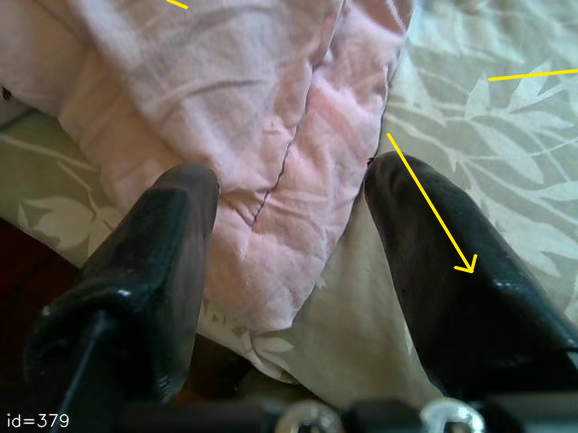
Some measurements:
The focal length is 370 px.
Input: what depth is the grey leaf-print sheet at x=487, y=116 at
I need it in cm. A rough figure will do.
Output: about 20 cm
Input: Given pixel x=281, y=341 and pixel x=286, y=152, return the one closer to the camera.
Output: pixel x=286, y=152
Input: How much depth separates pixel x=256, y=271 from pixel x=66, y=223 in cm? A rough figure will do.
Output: about 5 cm
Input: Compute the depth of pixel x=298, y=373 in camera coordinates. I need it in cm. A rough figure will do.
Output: about 21 cm
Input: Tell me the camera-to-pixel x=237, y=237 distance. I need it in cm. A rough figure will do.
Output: about 17 cm
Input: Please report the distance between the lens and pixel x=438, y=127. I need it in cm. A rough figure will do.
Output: about 20 cm
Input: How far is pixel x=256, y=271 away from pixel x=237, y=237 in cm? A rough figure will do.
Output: about 2 cm
